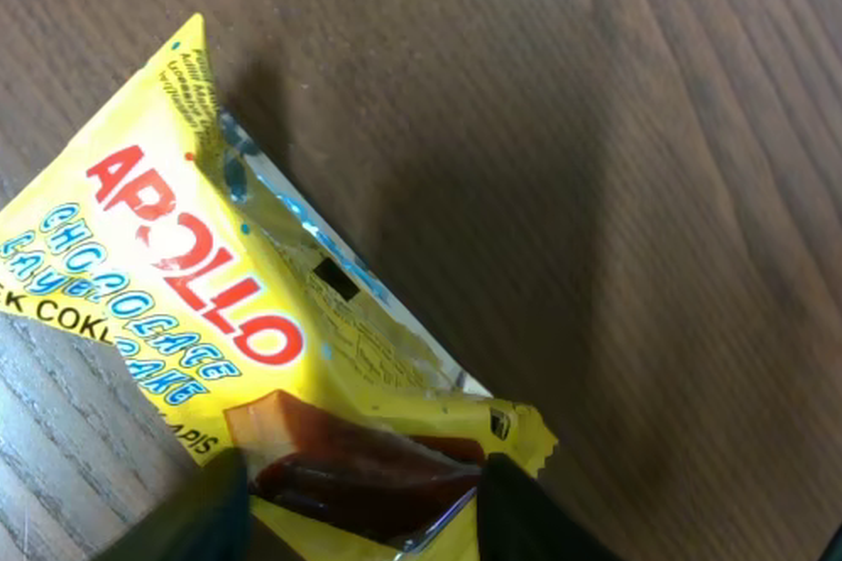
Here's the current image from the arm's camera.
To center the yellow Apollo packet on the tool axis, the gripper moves 3 centimetres left and 4 centimetres up.
